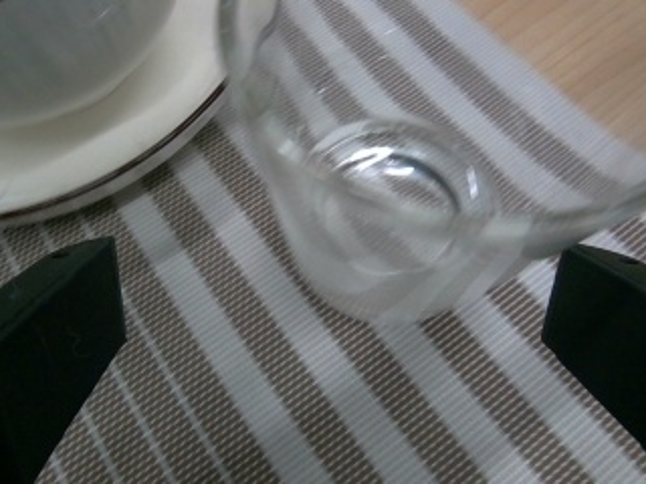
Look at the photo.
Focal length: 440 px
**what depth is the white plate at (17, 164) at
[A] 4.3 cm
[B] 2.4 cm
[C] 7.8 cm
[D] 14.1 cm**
D

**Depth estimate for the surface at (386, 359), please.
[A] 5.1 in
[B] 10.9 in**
A

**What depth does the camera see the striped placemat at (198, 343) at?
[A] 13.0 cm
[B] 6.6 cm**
A

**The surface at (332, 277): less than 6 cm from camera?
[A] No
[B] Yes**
A

